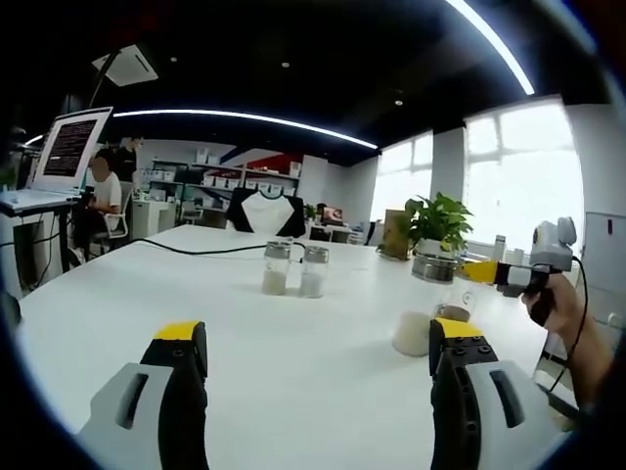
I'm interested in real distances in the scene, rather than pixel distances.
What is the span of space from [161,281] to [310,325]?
0.262 meters

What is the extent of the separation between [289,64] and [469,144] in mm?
2512

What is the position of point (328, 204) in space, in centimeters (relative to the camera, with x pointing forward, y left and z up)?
(532.5, -22.6, 73.7)

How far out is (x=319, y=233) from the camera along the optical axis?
3.489 m

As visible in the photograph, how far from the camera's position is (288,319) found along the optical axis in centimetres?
26.5

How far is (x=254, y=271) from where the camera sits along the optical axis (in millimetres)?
454

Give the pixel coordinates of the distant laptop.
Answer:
(70,147)

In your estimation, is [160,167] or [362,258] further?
[160,167]

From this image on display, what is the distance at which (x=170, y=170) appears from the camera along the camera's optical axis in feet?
13.197

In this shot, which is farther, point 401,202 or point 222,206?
point 222,206

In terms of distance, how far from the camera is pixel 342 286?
1.490 feet

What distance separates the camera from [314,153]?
5.153m

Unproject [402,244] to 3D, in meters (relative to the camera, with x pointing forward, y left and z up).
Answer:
(0.979, -0.417, -0.059)

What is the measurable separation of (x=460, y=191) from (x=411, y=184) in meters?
1.117

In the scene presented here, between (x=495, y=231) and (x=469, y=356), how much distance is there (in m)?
2.556

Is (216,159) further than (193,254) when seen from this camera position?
Yes

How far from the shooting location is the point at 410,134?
10.551 ft

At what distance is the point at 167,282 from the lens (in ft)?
0.905
